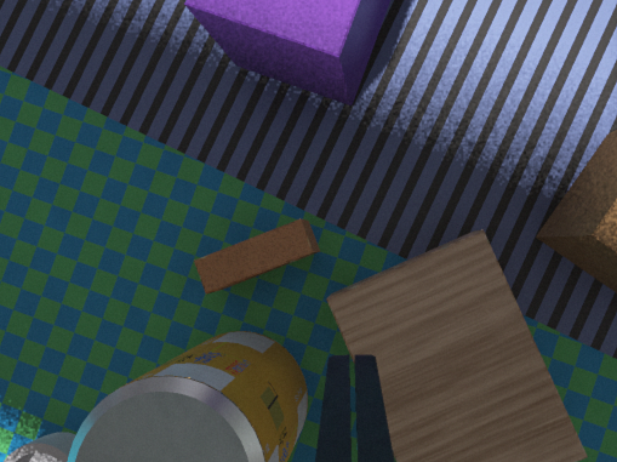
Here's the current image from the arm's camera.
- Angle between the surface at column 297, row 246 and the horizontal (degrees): 0
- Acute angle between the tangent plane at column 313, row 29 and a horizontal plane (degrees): 0
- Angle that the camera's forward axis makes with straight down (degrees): 7
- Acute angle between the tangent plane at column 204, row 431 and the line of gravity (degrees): 90
